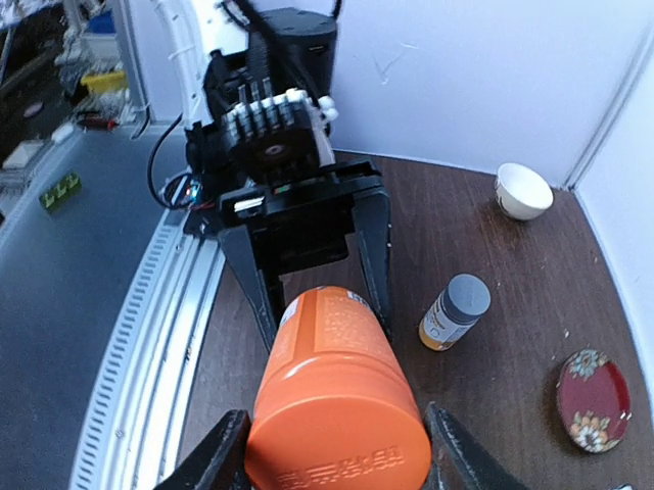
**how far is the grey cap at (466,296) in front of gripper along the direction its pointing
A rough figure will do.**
About 233 mm along the axis.

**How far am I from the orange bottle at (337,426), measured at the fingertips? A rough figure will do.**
21 mm, roughly.

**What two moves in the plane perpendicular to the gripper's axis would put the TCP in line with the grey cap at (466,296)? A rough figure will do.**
The gripper should go 140 mm right and 105 mm down.

